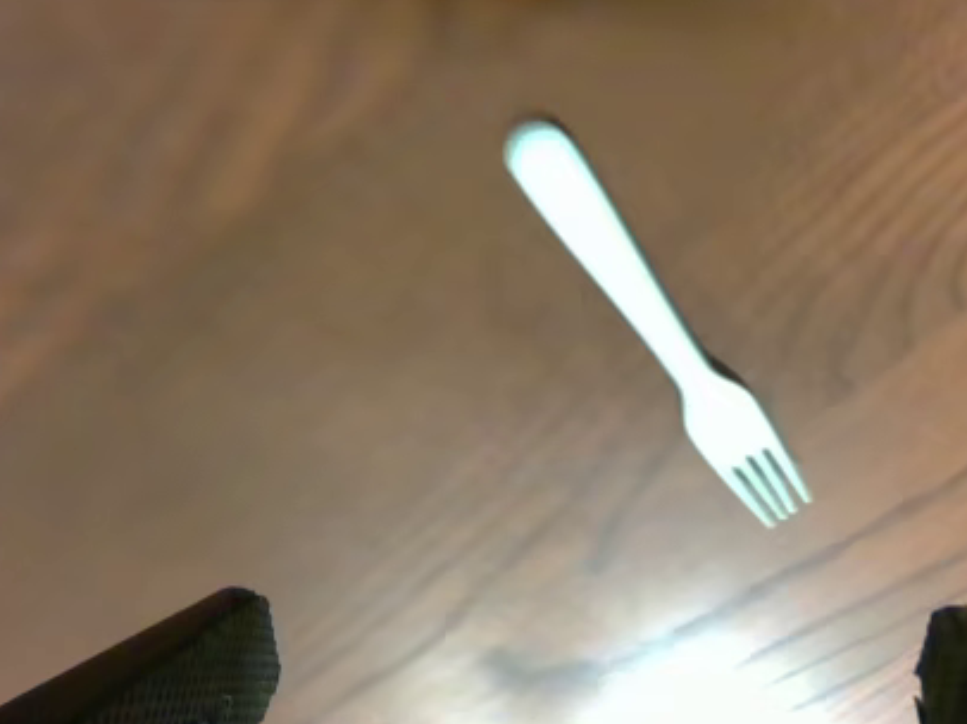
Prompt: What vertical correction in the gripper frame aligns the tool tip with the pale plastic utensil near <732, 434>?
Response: 6.2 centimeters down

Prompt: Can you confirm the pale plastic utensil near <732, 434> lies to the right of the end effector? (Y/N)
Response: Y

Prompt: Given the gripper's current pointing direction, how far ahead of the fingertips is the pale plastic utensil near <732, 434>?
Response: 16.9 centimeters

